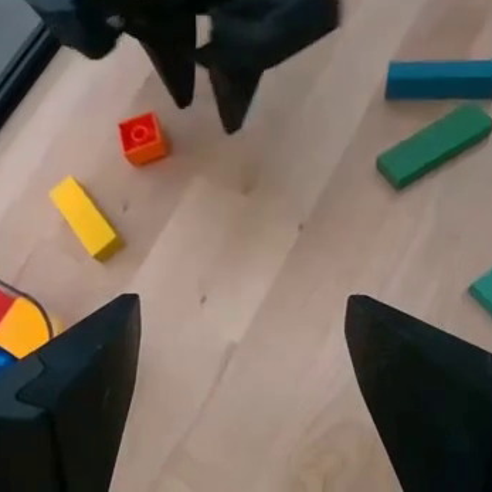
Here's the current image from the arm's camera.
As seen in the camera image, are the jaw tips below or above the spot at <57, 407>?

Above.

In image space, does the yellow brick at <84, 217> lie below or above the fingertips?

Above.

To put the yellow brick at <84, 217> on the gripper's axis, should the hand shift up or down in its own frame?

Down.

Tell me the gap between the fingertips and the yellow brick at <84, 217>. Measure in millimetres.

267mm.

